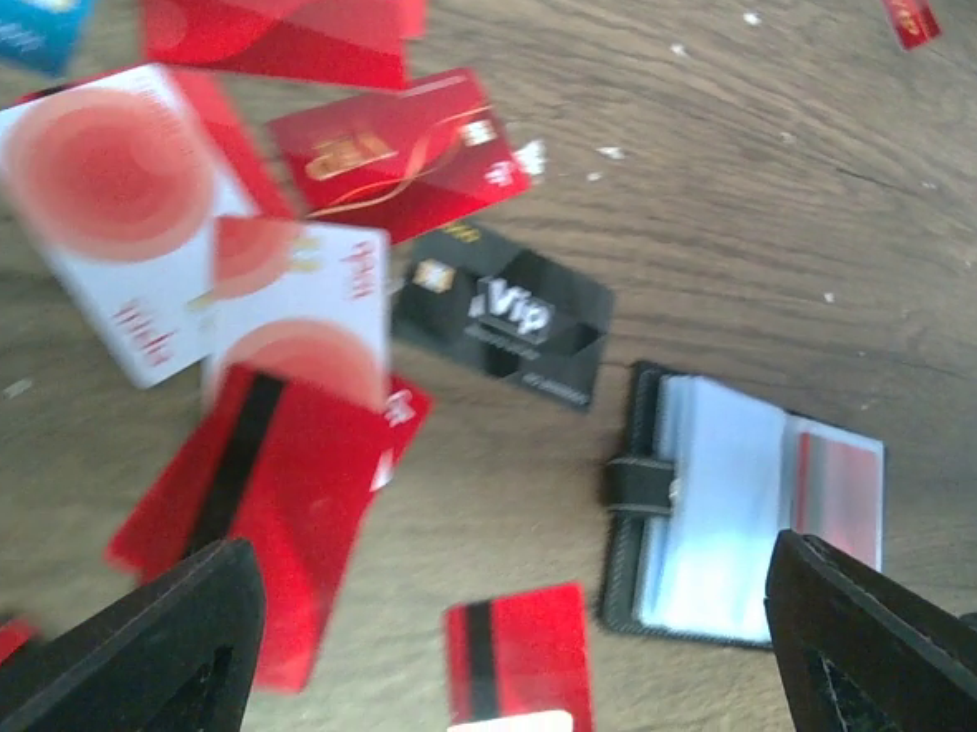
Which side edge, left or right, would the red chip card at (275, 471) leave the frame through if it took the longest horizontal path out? Right
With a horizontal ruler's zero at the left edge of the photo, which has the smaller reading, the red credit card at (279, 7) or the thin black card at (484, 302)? The red credit card
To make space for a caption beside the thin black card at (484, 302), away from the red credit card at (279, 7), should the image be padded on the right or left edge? Right
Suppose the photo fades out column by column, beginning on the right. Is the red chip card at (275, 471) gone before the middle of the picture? No
